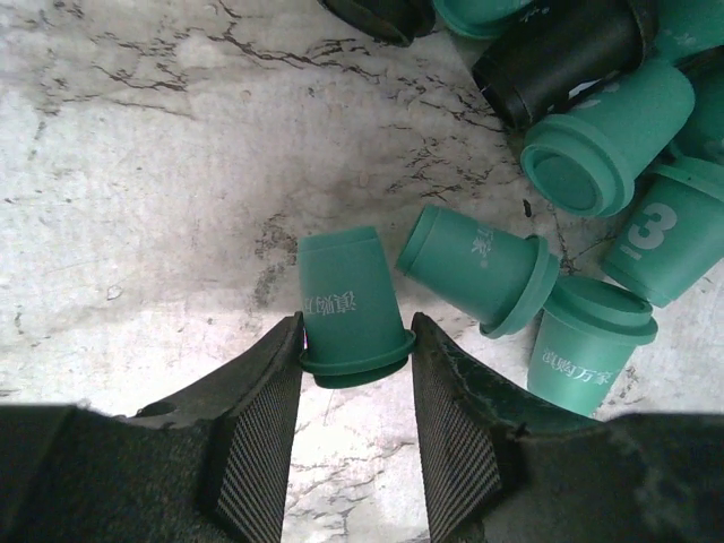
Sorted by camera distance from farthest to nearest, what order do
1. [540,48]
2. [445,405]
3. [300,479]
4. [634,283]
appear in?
[300,479]
[634,283]
[540,48]
[445,405]

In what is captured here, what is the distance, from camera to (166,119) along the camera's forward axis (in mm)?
141

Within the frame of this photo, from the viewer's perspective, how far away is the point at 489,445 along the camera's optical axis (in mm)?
54

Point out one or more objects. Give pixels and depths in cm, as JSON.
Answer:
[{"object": "tipped capsule", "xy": [345, 289], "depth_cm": 12.7}]

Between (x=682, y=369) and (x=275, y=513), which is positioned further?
(x=682, y=369)

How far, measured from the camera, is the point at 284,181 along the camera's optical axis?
0.486ft

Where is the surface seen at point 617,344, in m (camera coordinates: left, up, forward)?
(-0.078, -0.022, 0.135)

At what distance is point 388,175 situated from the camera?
15.0 centimetres

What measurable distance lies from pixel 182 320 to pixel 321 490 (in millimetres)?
88

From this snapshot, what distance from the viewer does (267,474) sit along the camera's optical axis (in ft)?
0.288

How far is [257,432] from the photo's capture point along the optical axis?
3.11 inches

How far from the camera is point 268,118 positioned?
143 mm

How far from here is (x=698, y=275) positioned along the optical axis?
14.0 centimetres

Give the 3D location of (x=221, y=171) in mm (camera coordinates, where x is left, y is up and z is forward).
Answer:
(47, 34, 146)

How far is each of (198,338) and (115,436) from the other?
0.410 feet

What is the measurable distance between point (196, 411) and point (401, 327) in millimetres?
68

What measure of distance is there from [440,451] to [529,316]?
6.2cm

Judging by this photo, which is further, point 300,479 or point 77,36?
point 300,479
